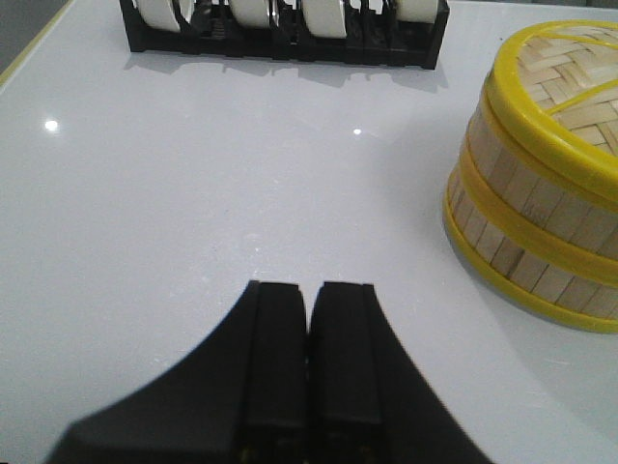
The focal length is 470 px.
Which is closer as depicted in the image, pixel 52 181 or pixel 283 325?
pixel 283 325

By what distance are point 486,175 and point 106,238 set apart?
0.314 metres

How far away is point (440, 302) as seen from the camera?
0.379 m

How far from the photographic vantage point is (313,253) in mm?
406

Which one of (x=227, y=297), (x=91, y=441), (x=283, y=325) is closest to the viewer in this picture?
(x=91, y=441)

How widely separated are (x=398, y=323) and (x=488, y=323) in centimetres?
7.0

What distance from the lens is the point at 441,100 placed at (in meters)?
0.586

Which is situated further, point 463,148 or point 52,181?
point 52,181

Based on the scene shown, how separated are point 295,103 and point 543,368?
375mm

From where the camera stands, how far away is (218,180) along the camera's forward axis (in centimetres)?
46.4

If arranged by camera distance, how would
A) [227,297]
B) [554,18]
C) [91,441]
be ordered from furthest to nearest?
[554,18], [227,297], [91,441]

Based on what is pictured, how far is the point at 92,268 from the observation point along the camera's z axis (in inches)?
15.08

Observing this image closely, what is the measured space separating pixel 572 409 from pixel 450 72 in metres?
0.441

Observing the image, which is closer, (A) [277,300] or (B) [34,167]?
(A) [277,300]

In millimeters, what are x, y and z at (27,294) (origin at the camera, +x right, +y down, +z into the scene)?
(-215, 64, 363)

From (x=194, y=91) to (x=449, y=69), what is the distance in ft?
1.103

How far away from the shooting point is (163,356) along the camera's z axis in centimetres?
33.4

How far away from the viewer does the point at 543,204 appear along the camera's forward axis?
0.321 m

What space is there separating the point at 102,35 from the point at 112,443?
2.282 ft

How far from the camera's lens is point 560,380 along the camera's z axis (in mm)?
338

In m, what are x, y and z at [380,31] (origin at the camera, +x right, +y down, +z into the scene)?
(0.099, -0.249, 0.661)

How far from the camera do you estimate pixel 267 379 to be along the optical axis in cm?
8.2

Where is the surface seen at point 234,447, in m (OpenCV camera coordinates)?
(-0.010, 0.032, 0.065)
